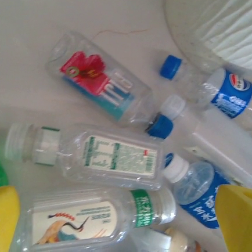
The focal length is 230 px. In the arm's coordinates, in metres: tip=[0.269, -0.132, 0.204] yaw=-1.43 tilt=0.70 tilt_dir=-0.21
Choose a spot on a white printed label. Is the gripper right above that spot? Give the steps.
White printed label: pixel (101, 156)
Where the gripper would land: (78, 175)
Gap right in the image ≈ 0.021 m
Gap up in the image ≈ 0.018 m
Image right, in the arm's axes = (cos(yaw), sin(yaw)) = (cos(-1.43), sin(-1.43)) = (0.140, -0.990)
Image up, in the arm's axes = (-sin(yaw), cos(yaw)) = (0.990, 0.140)
Move = gap right · image right + gap up · image up = 0.021 · (0.140, -0.990) + 0.018 · (0.990, 0.140) = (0.021, -0.018) m
Target = tip + move = (0.269, -0.132) + (0.021, -0.018) = (0.290, -0.150) m
Length of the move = √(0.021² + (-0.018)²) = 0.028 m
Lined up (within 0.02 m)? 0.028 ≥ 0.02, so no
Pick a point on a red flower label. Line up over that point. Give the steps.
Red flower label: pixel (100, 83)
Where the gripper would land: (78, 175)
Gap right in the image ≈ 0.021 m
Gap up in the image ≈ 0.094 m
Image right, in the arm's axes = (cos(yaw), sin(yaw)) = (cos(-1.43), sin(-1.43)) = (0.140, -0.990)
Image up, in the arm's axes = (-sin(yaw), cos(yaw)) = (0.990, 0.140)
Move = gap right · image right + gap up · image up = 0.021 · (0.140, -0.990) + 0.094 · (0.990, 0.140) = (0.096, -0.008) m
Target = tip + move = (0.269, -0.132) + (0.096, -0.008) = (0.365, -0.140) m
Length of the move = √(0.096² + (-0.008)²) = 0.096 m
Lined up before moving (within 0.02 m)? 0.096 ≥ 0.02, so no
